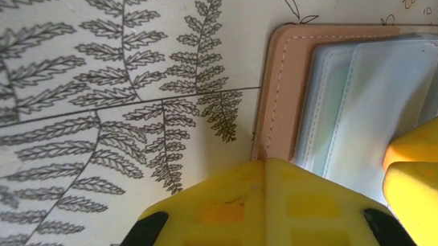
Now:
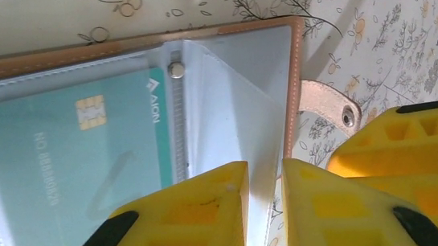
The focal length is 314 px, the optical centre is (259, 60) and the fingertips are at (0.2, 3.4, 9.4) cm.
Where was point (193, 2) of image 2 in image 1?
out of view
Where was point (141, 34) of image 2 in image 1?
[409, 24]
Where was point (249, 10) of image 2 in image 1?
out of view
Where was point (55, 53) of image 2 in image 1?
[367, 28]
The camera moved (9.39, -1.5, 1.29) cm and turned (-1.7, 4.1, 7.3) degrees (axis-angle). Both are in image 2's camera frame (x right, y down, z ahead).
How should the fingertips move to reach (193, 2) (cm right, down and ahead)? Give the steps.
Match in image 1: out of view, so can't triangulate
Estimated depth ~ 13.1 cm
Right of the camera = (x - centre x) * depth / focal length = (193 - 259) * 13.1 / 314 = -2.8 cm
Down from the camera = (y - centre y) * depth / focal length = (2 - 60) * 13.1 / 314 = -2.4 cm
From the fingertips = (right, down, depth) - fingertips = (-2.8, -2.4, 13.1) - (0.2, 3.4, 9.4) = (-3.0, -5.8, 3.7) cm
Would closing now pinch that exact spot? no
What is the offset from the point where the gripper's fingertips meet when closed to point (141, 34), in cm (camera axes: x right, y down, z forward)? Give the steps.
Match in image 1: (409, 24)
Lens distortion: small
Without the rotation = (409, 24) rotated by (1.7, -4.1, -7.3) degrees = (377, -1)
Shift in x = 377 - 141 = 236 px
Pixels from centre = 377 - 259 = 118 px
Depth = (focal length * move right - pixels from centre * move ahead) / shift = (314 * 9.39 - 118 * 1.29) / 236 = (2948.46 - 152.22) / 236 = 2796.24 / 236 = 11.8 cm
Right of the camera = (x - centre x) * depth / focal length = (141 - 259) * 11.8 / 314 = -4.4 cm
Down from the camera = (y - centre y) * depth / focal length = (34 - 60) * 11.8 / 314 = -1.0 cm
From the fingertips = (right, down, depth) - fingertips = (-4.4, -1.0, 11.8) - (0.2, 3.4, 9.4) = (-4.6, -4.4, 2.4) cm
Would closing now pinch that exact spot? no
